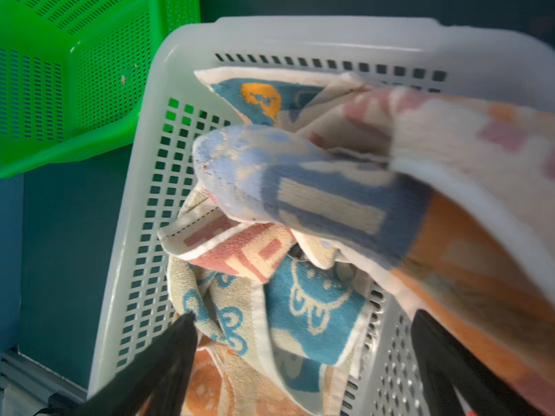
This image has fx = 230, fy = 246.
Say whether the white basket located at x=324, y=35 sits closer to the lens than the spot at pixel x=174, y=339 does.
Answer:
Nope
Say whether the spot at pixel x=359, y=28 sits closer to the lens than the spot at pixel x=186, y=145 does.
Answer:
Yep
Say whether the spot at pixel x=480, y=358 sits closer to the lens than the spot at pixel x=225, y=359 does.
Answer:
Yep
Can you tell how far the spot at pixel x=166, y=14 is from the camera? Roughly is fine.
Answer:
22 cm
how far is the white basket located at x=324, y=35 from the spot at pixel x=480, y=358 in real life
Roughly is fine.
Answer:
16 cm
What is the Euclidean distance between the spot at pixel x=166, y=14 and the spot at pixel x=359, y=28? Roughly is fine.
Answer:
19 cm
